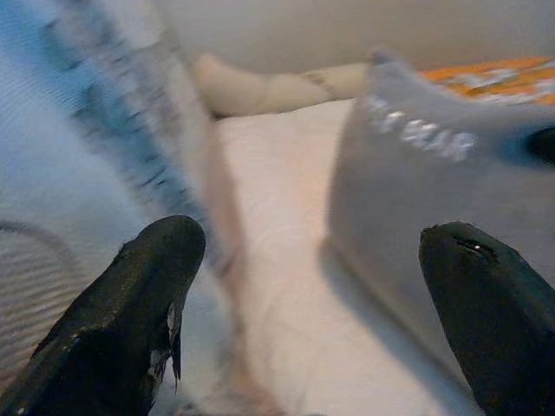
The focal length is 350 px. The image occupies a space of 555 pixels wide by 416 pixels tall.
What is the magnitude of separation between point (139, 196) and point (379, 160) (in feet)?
0.787

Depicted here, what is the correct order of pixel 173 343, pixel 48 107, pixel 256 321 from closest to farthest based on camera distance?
1. pixel 173 343
2. pixel 48 107
3. pixel 256 321

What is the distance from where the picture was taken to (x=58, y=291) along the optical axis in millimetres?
102

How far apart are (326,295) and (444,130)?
253 mm

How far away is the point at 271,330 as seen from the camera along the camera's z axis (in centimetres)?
42.3

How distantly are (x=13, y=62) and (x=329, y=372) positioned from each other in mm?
358

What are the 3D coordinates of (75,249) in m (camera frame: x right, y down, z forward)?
(-0.067, 0.012, 0.115)

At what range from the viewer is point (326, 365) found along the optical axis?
1.227 ft

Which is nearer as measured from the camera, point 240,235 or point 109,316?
point 109,316

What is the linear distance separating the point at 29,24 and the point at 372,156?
291 mm

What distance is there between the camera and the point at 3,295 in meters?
0.087

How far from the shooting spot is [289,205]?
26.45 inches

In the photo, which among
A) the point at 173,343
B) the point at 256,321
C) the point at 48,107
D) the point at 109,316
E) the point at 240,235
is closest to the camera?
the point at 109,316

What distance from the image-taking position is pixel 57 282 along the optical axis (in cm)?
10.3

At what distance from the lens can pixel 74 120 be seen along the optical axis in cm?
14.5

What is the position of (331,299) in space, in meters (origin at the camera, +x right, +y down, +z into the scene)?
(0.064, 0.113, 0.453)

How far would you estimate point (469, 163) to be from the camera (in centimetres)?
28.4

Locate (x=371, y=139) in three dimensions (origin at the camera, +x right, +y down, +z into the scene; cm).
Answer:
(9.1, -7.3, 35.8)

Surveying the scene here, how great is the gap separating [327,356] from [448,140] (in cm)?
24.9

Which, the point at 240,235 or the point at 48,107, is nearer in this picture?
the point at 48,107

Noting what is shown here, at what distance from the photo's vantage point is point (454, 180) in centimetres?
29.3

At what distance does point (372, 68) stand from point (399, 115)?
0.097 metres

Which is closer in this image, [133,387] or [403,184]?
[133,387]
